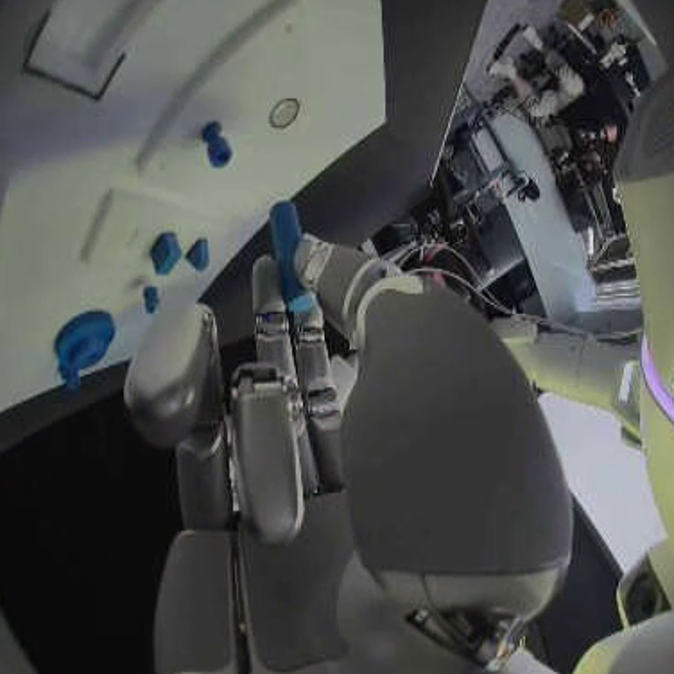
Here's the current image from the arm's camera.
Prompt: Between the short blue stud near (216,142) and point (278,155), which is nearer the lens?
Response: The short blue stud near (216,142).

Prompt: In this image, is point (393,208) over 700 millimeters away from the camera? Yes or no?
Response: No.

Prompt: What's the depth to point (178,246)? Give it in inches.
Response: 6.4 inches.

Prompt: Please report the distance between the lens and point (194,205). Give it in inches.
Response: 6.2 inches.

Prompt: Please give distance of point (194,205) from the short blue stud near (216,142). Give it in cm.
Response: 6.1 centimeters.

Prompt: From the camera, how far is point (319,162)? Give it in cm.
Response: 22.0 centimeters.

